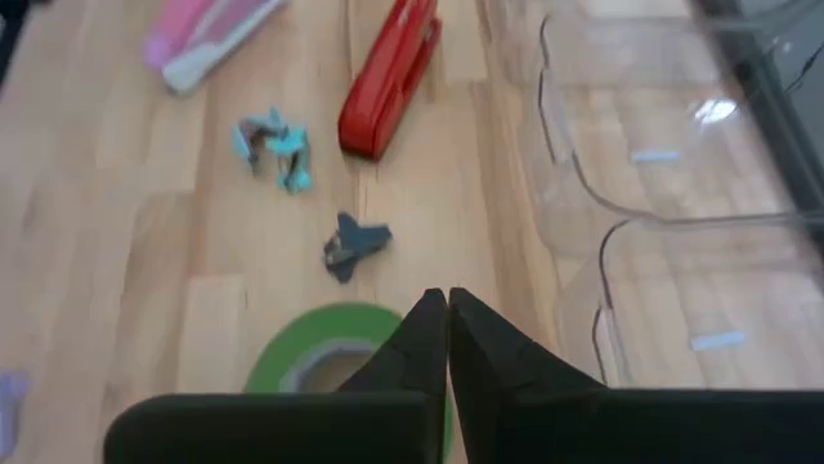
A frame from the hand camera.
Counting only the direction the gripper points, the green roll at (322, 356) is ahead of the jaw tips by 12.7 cm.
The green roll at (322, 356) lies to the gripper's left.
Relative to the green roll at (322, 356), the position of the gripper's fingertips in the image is higher.
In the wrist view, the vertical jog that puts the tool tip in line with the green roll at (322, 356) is 11.0 cm down.
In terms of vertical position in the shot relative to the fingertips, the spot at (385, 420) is further down.
